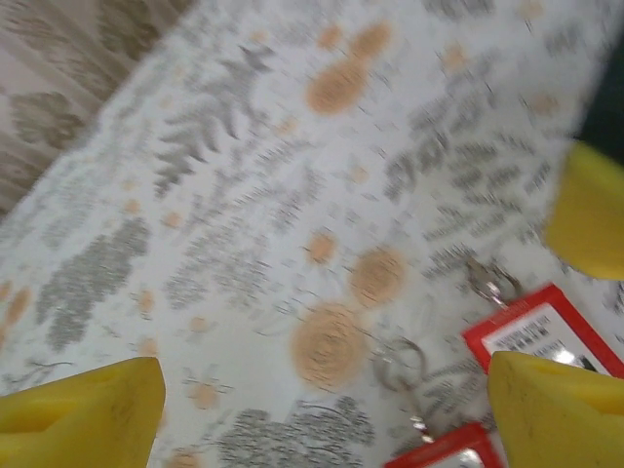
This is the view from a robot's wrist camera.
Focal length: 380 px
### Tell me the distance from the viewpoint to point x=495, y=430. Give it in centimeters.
14.3 cm

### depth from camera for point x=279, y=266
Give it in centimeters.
22.2 cm

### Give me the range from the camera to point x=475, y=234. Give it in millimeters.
177 mm

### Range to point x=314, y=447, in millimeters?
171 mm

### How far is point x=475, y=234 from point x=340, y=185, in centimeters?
8.2 cm

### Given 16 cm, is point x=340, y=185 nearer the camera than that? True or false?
false

